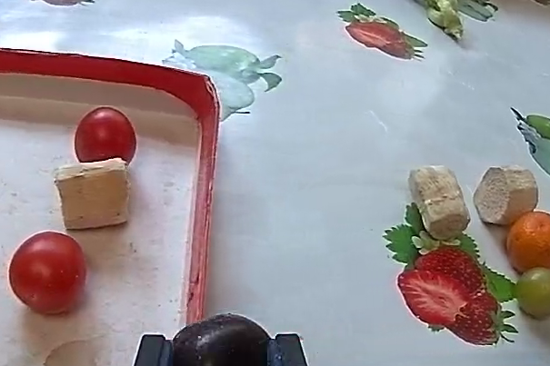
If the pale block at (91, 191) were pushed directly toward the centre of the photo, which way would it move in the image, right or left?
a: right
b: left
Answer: a
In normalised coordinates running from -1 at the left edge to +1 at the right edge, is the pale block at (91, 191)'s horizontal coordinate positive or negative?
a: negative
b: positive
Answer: a
